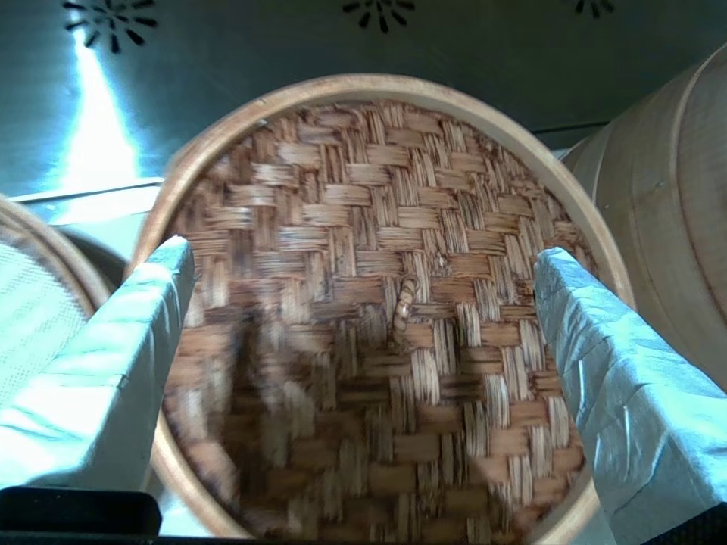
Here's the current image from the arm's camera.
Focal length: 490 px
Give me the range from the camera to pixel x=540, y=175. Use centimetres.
~31.0cm.

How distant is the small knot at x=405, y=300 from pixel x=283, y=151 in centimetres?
~10.8cm.

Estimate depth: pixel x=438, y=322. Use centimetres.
~26.0cm.

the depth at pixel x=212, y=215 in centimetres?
~25.4cm.

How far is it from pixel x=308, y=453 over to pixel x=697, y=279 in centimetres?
~20.7cm.

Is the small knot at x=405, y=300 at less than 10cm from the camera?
No.

